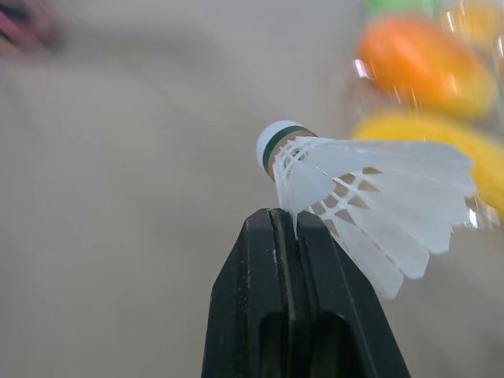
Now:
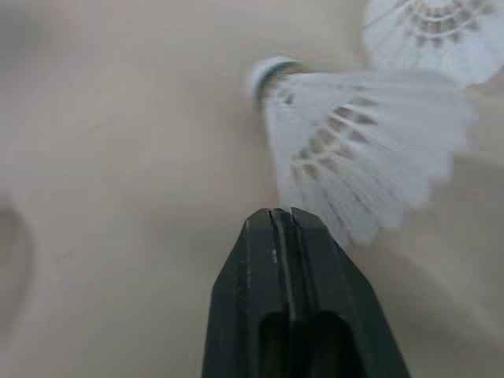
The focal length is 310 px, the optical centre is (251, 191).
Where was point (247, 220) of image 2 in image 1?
on the gripper
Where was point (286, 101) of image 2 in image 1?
moved
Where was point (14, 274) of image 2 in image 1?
out of view
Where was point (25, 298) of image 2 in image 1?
out of view
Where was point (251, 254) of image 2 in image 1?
on the gripper
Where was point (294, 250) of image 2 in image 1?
on the gripper
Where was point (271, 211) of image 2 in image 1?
on the gripper
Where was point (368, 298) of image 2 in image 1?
on the gripper
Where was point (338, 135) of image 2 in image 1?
moved
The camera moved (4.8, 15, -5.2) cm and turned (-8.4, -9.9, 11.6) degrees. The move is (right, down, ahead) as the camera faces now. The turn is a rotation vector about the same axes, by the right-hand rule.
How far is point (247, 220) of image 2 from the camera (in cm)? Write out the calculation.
Match in image 1: it moves with the camera, so can't triangulate
Depth by eye ≈ 7.9 cm
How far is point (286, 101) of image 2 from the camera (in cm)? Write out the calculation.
Match in image 1: it moved, so can't triangulate
Depth by eye ≈ 11.6 cm
